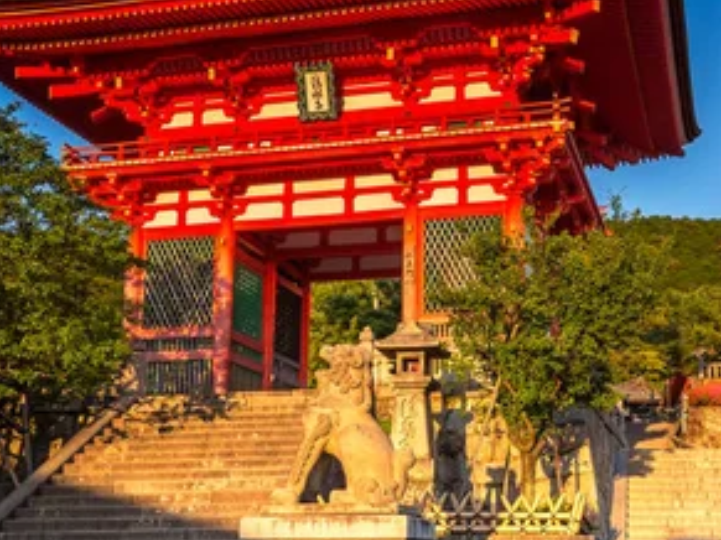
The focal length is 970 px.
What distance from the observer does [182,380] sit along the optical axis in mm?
21106

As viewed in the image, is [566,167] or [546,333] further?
[566,167]

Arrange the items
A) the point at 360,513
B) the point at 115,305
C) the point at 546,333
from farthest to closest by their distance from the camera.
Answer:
1. the point at 115,305
2. the point at 546,333
3. the point at 360,513

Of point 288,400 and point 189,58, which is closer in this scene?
point 288,400

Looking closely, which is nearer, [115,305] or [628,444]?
[115,305]

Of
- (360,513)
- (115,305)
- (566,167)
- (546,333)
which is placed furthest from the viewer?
(566,167)

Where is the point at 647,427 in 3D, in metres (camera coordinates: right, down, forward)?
(8.25, 4.51, 27.09)

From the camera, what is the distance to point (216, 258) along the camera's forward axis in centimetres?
2178

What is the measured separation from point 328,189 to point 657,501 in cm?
1000

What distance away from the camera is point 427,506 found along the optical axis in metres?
11.8

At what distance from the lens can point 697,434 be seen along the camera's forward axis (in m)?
28.7

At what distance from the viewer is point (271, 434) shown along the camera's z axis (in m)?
16.9

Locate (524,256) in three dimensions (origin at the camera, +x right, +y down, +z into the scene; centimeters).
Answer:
(253, -21, 1490)

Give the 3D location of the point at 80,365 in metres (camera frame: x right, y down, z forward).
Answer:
(-4.19, 1.46, 15.31)

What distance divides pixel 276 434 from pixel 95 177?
8.29 metres

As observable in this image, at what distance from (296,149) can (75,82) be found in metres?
6.73

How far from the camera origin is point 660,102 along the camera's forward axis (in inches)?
997

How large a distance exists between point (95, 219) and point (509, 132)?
7.86 meters

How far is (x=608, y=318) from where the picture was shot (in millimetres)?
13788

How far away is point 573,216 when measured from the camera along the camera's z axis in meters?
23.9

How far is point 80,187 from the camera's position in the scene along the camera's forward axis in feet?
64.7

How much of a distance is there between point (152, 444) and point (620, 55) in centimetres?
1395

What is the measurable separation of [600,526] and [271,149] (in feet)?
35.7
